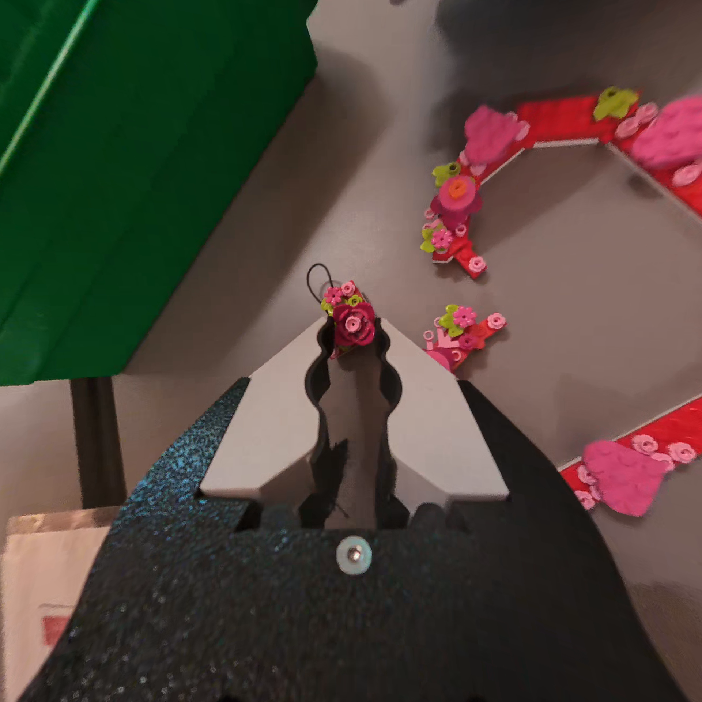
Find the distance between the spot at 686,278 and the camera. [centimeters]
12.7 cm
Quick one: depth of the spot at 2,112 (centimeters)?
22.6 cm
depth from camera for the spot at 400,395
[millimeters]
89 mm
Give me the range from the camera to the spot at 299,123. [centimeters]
19.9 cm
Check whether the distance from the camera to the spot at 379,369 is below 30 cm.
Yes
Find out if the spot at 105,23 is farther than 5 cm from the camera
Yes
